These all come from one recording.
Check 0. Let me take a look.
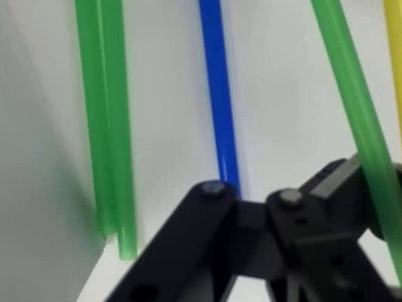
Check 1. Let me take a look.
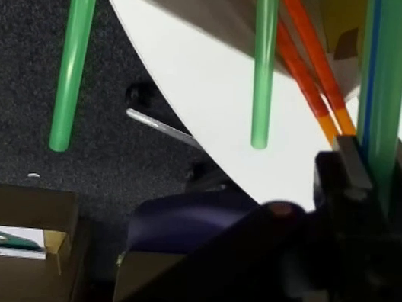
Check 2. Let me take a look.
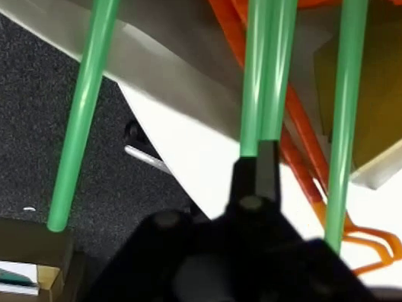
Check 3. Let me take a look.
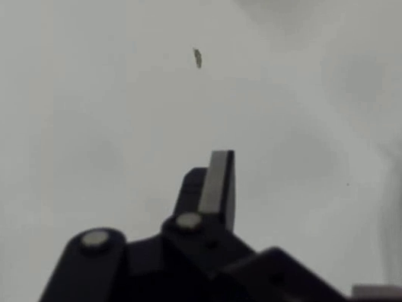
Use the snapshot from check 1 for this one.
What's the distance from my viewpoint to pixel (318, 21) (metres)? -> Approx. 0.252 m.
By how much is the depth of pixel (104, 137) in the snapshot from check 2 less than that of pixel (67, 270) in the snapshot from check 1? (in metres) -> 0.317 m.
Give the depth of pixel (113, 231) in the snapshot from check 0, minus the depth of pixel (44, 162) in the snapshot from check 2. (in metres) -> -1.299 m.
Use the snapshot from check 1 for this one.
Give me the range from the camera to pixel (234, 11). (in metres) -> Approx. 0.210 m.
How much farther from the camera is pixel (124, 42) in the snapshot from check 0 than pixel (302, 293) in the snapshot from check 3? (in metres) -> 0.119 m.
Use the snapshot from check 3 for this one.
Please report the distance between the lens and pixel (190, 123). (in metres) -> Approx. 0.209 m.
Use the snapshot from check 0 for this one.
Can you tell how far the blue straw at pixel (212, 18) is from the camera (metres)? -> Approx. 0.197 m.
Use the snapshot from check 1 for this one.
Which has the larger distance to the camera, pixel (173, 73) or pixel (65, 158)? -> Pixel (65, 158).
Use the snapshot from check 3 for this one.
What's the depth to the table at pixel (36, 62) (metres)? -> Approx. 0.209 m.
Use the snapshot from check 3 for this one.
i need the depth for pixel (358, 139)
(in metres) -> Approx. 0.203 m.
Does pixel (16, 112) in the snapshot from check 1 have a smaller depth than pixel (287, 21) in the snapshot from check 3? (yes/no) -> No.
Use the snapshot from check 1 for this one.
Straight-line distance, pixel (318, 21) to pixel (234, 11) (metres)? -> Approx. 0.061 m.
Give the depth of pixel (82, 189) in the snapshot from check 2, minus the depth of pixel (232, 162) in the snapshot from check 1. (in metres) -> 1.207 m.
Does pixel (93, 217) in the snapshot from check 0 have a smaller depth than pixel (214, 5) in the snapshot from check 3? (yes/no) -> No.
